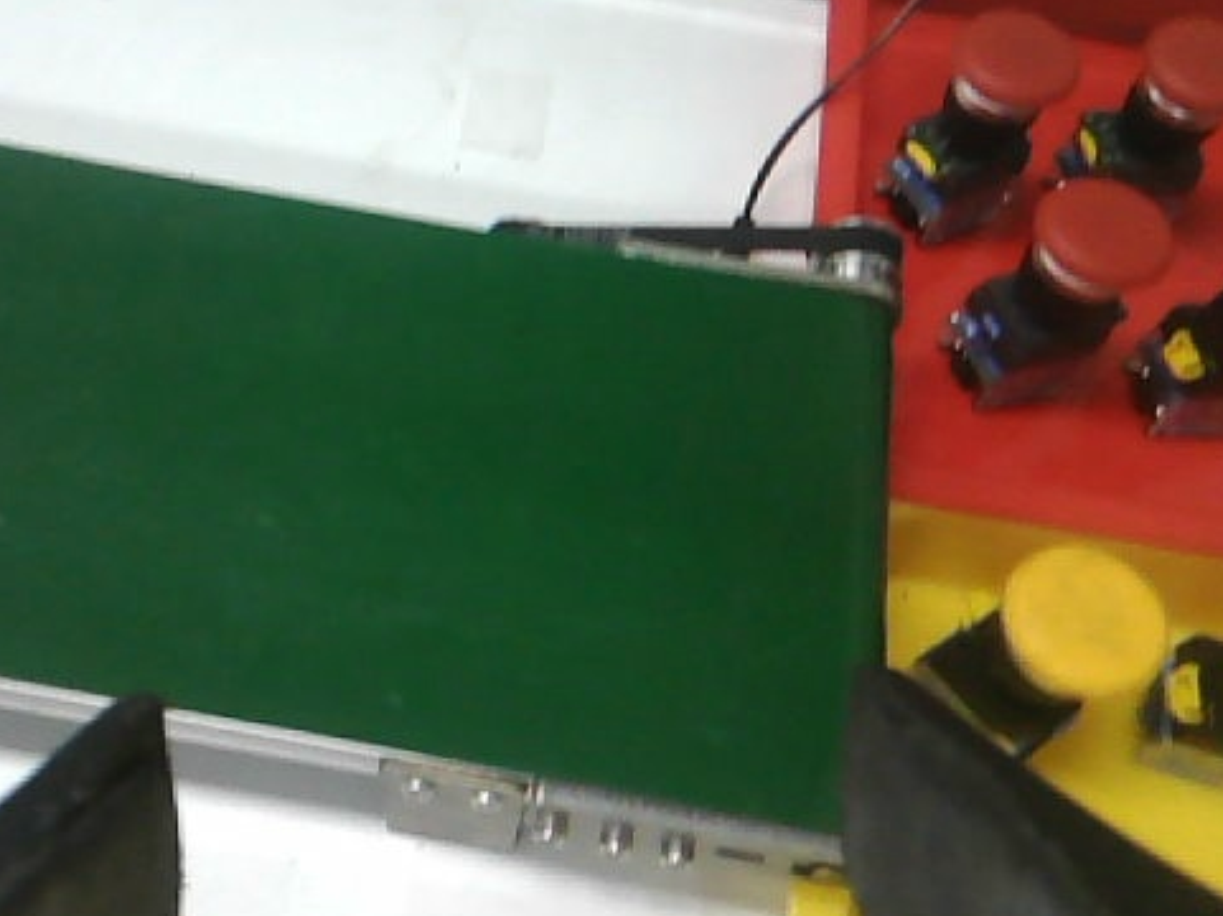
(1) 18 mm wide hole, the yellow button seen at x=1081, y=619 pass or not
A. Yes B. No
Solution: B
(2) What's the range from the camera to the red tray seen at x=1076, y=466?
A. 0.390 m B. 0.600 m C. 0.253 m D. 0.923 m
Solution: A
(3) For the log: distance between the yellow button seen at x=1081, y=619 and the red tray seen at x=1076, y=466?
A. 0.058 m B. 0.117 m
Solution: B
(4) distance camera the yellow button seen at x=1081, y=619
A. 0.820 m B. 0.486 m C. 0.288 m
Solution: C
